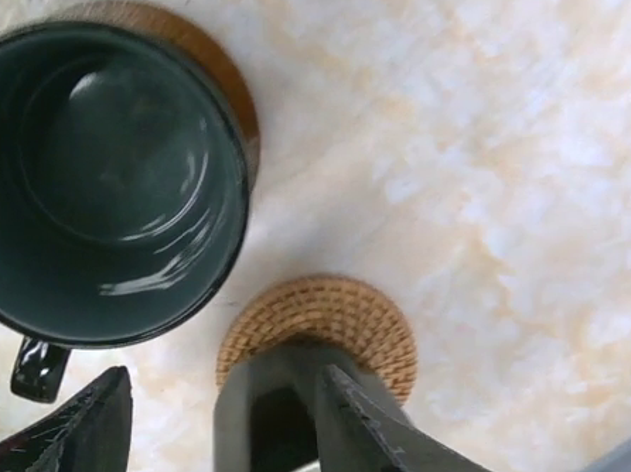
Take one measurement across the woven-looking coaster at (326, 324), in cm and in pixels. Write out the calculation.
Physical size ≈ 9.0 cm
Opposite edges: (231, 327), (415, 341)
Apparent size = √((415 − 231)² + (341 − 327)²) = 185 px
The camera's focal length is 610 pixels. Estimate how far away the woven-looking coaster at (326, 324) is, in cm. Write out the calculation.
Distance = focal length × physical size ÷ apparent size = 610 × 9.0 ÷ 185 = 29.7 cm
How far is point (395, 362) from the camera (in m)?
0.30
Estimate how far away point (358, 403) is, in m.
0.11
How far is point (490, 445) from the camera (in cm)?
33.4
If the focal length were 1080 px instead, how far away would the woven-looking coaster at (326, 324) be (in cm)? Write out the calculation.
Distance = focal length × physical size ÷ apparent size = 1080 × 9.0 ÷ 185 = 52.5 cm
